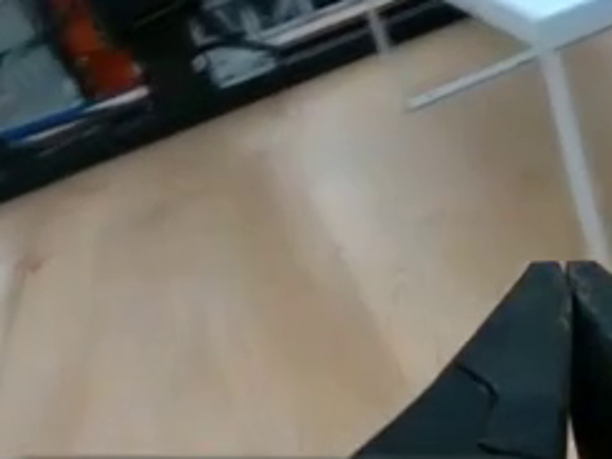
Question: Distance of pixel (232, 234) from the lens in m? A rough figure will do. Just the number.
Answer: 0.52

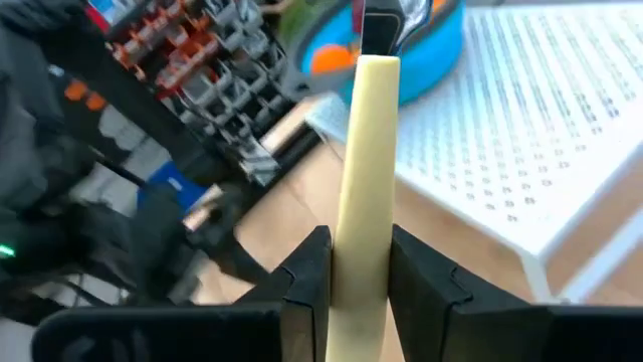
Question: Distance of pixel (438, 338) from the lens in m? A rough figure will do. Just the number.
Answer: 0.06

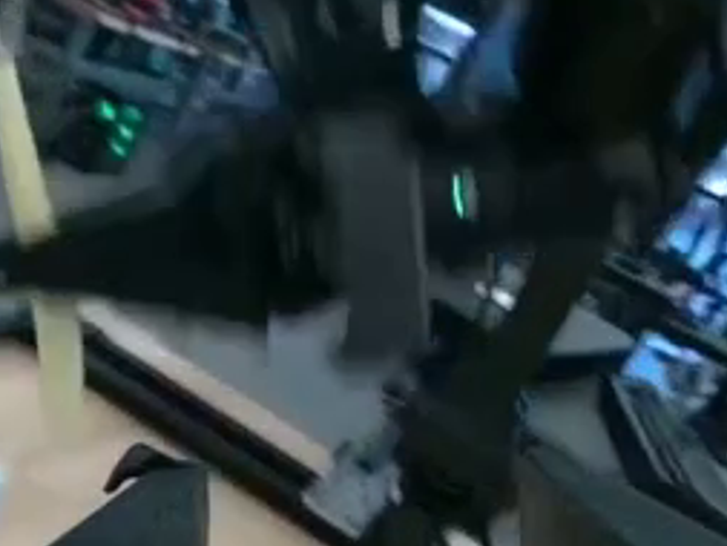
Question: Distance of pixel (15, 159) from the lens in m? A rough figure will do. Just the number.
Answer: 0.27

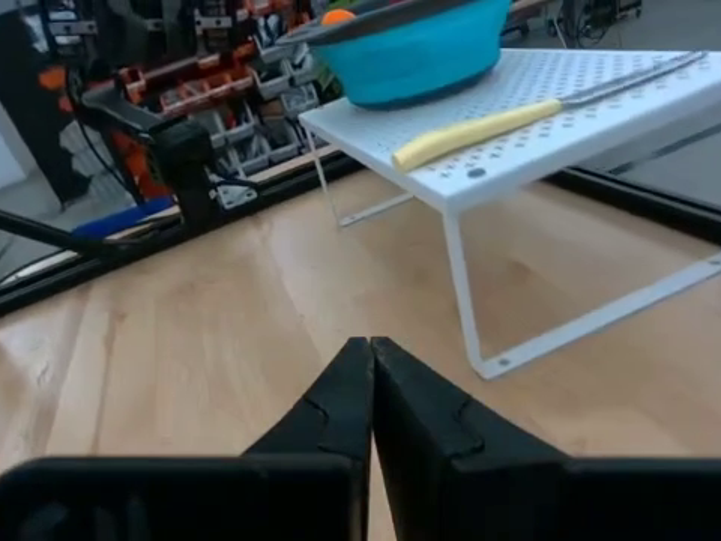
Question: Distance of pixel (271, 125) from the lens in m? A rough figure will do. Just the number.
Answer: 2.23

